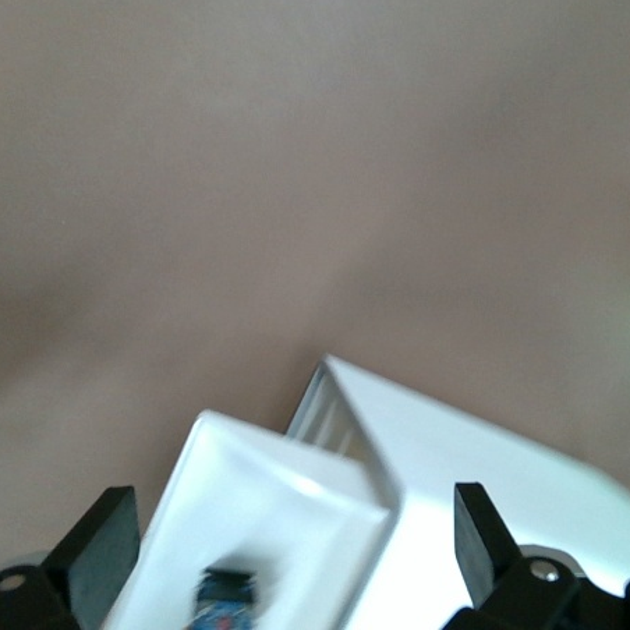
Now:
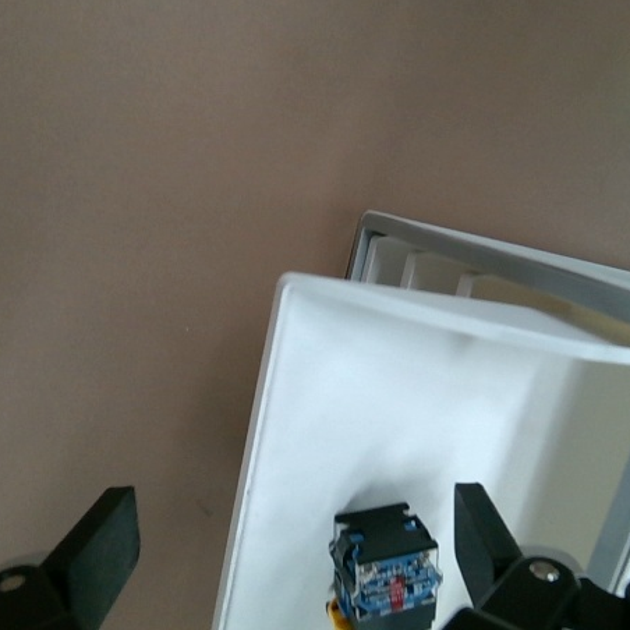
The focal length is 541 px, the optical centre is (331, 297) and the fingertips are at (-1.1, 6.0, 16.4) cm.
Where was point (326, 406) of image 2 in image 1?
[213, 496]
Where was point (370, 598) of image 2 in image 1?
[206, 623]
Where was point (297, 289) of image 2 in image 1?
[206, 423]
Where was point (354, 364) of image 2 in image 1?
[235, 475]
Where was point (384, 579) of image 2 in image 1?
[218, 614]
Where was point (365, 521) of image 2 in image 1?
[220, 576]
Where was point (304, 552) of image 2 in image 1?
[180, 583]
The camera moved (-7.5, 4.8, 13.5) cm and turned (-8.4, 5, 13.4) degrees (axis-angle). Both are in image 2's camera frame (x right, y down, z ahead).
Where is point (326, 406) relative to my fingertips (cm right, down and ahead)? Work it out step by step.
Match in image 1: (213, 496)
Lens distortion: small
With the camera's turn undone = (213, 496) rotated by (8.4, -5, -13.4) degrees = (209, 440)
Disparity in x = 209 - 326 = -117 px
Pixels from centre = 209 - 331 = -122 px
Depth = (focal length * move right - pixels from centre * move ahead) / disparity = (541 * (-7.5) - (-122) * 13.5) / (-117) = (-4057.5 - (-1647)) / (-117) = -2410.5 / (-117) = 20.6 cm
Right of the camera = (x - centre x) * depth / focal length = (326 - 331) * 20.6 / 541 = -0.2 cm
Down from the camera = (y - centre y) * depth / focal length = (406 - 297) * 20.6 / 541 = 4.2 cm
From the fingertips = (right, down, depth) - fingertips = (-0.2, 4.2, 20.6) - (-1.1, 6.0, 16.4) = (0.9, -1.8, 4.2) cm
Between the fingers? no
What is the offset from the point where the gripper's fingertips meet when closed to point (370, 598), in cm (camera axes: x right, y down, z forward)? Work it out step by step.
Match in image 1: (206, 623)
Lens distortion: small
With the camera's turn undone = (206, 623) rotated by (8.4, -5, -13.4) degrees = (233, 552)
Disparity in x = 233 - 370 = -137 px
Pixels from centre = 233 - 331 = -98 px
Depth = (focal length * move right - pixels from centre * move ahead) / disparity = (541 * (-7.5) - (-98) * 13.5) / (-137) = (-4057.5 - (-1323)) / (-137) = -2734.5 / (-137) = 20.0 cm
Right of the camera = (x - centre x) * depth / focal length = (370 - 331) * 20.0 / 541 = 1.4 cm
Down from the camera = (y - centre y) * depth / focal length = (598 - 297) * 20.0 / 541 = 11.1 cm
From the fingertips = (right, down, depth) - fingertips = (1.4, 11.1, 20.0) - (-1.1, 6.0, 16.4) = (2.5, 5.1, 3.6) cm
Between the fingers? no
